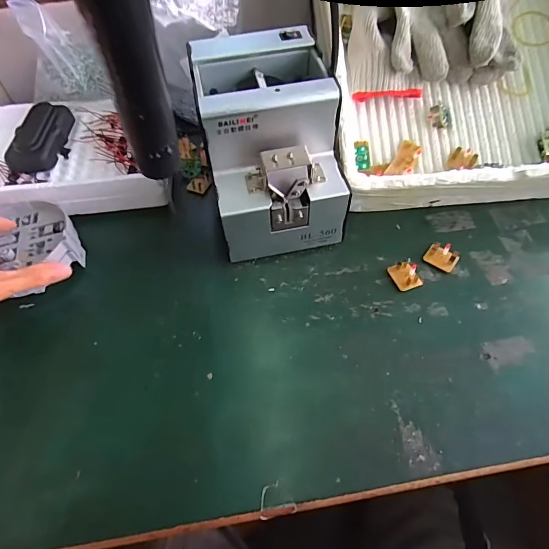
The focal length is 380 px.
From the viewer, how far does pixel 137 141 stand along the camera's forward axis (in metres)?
0.261

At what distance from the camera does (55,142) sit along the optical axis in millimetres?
442

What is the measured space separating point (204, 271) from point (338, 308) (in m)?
0.147

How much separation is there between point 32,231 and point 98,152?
11.6 centimetres

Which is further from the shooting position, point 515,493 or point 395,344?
point 515,493

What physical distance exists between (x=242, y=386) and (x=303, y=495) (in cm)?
9.8

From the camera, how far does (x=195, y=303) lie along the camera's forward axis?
15.07 inches

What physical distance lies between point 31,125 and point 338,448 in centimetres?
47.8

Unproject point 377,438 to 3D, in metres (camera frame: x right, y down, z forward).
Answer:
(0.083, 0.132, 0.307)

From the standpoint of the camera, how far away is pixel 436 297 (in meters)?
0.375

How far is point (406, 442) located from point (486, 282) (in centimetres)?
18.5

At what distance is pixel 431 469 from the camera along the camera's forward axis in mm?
293

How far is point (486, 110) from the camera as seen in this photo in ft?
1.473

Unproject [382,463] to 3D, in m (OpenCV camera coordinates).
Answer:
(0.084, 0.147, 0.296)

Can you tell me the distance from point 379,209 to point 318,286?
0.395 feet

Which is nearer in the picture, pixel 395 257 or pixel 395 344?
pixel 395 344

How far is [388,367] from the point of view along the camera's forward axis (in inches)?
13.33

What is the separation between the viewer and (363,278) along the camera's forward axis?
393mm

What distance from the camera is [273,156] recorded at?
0.340m

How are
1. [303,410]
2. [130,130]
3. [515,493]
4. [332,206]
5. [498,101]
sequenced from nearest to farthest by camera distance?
[130,130], [303,410], [332,206], [498,101], [515,493]

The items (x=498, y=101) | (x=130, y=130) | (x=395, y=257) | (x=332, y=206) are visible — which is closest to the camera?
(x=130, y=130)

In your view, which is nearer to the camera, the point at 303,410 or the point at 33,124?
the point at 303,410

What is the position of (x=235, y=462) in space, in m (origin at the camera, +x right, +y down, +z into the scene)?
(-0.031, 0.152, 0.308)
